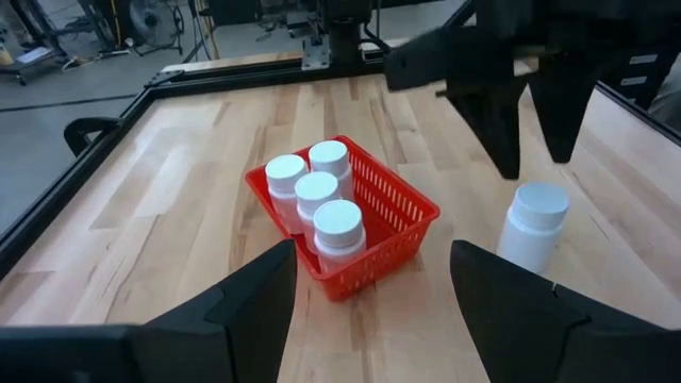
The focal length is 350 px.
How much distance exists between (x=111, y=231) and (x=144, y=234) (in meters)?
0.043

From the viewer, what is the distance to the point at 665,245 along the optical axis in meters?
0.290

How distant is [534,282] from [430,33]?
14.8 cm

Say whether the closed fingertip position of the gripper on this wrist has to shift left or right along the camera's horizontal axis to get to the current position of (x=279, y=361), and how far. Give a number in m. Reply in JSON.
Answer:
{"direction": "left", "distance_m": 0.026}

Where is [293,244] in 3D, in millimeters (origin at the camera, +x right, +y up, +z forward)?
(-15, -15, 103)

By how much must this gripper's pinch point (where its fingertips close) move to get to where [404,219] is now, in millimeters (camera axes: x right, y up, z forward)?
(45, -3, 199)

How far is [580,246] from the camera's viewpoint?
298mm

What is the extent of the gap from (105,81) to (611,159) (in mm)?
3819

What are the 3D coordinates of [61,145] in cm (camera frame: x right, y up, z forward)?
(-191.9, 33.6, 231.6)

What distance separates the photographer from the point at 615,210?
0.325 meters

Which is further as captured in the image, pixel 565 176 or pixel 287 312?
pixel 565 176

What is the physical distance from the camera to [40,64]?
3.410m

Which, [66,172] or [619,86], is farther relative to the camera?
[619,86]

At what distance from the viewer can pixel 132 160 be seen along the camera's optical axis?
480 millimetres

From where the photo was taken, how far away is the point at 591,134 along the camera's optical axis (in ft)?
1.379

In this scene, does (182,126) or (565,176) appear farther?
(182,126)

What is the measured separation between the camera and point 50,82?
322.9cm

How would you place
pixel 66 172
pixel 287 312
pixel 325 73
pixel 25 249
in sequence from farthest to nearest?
1. pixel 325 73
2. pixel 66 172
3. pixel 25 249
4. pixel 287 312

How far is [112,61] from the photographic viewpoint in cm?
353.8

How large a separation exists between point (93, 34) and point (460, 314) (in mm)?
4836

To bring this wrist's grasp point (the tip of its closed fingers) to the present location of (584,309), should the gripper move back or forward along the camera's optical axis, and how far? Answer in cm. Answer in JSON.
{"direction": "back", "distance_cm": 4.6}

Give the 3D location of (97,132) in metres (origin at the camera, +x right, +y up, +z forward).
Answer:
(-0.370, 0.094, 0.513)

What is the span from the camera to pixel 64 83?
3.173m

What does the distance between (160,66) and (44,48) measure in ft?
4.145

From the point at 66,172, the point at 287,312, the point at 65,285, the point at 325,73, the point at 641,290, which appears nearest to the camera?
the point at 287,312

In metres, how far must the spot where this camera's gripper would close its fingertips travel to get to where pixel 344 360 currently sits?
0.168

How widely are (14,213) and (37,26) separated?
2791 millimetres
